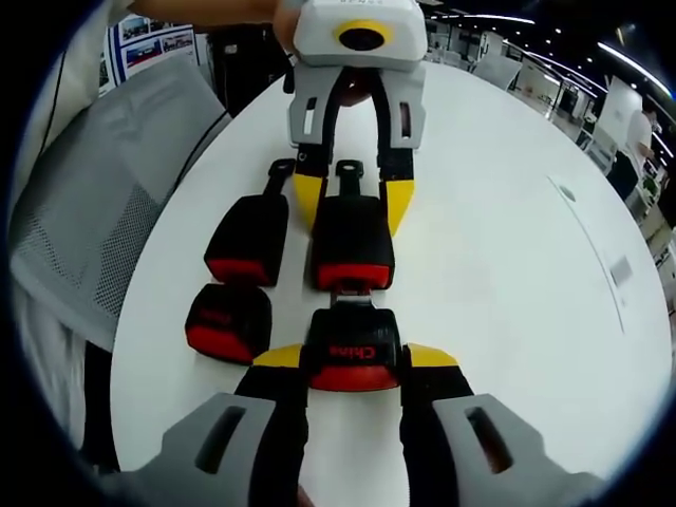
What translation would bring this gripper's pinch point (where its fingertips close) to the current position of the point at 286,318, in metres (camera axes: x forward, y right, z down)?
(0.016, -0.042, -0.017)

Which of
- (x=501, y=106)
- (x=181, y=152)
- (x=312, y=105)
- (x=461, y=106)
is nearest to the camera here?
(x=312, y=105)

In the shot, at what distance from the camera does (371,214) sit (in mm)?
155

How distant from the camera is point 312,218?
6.51 inches

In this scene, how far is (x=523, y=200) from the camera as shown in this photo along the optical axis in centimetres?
22.9

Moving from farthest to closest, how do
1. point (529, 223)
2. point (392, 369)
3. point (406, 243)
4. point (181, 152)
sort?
point (181, 152) > point (529, 223) > point (406, 243) > point (392, 369)

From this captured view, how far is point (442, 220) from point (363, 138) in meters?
0.168

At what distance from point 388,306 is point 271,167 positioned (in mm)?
186

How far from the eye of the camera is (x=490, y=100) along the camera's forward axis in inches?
19.85

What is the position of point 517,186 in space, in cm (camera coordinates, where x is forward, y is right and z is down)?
(24.5, 25.1, -9.6)

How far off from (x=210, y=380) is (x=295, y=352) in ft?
0.255

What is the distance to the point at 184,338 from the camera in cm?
12.6

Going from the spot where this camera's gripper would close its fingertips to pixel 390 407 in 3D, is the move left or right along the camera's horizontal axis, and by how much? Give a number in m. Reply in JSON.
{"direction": "right", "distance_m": 0.023}

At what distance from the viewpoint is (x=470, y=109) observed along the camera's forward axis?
0.408 m

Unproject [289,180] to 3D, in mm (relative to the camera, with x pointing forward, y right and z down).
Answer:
(223, -57, -76)

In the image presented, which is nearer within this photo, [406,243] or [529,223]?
[406,243]

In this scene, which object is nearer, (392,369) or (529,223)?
(392,369)

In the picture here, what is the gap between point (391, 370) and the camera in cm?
10.2

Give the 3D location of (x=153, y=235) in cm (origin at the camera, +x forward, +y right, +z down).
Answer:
(18.3, -21.3, -1.9)

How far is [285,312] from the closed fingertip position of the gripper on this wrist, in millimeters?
52

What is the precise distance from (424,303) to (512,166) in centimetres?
31.1

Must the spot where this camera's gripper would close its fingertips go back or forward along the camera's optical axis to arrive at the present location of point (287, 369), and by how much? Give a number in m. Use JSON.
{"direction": "back", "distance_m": 0.044}

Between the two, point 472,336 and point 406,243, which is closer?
point 472,336

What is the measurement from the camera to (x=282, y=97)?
41.9 centimetres

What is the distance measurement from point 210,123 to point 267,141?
0.514 ft

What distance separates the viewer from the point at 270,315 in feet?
0.441

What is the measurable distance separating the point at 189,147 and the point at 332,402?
40.0 centimetres
